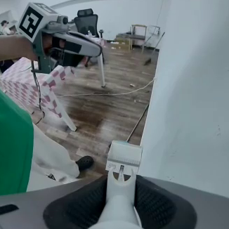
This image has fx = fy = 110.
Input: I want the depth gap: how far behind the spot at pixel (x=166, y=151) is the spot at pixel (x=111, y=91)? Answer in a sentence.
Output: Along the optical axis, the spot at pixel (x=111, y=91) lies beyond the spot at pixel (x=166, y=151) by 1397 millimeters.
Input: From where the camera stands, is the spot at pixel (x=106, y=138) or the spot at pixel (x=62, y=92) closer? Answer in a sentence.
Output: Comparing the spot at pixel (x=106, y=138) with the spot at pixel (x=62, y=92), the nearer to the camera is the spot at pixel (x=106, y=138).
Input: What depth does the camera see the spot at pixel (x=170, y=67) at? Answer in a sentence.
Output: From the lens, the spot at pixel (x=170, y=67) is about 484 millimeters away.
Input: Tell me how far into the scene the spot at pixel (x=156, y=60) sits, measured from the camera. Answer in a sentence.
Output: The camera sees the spot at pixel (x=156, y=60) at a depth of 2299 millimeters.
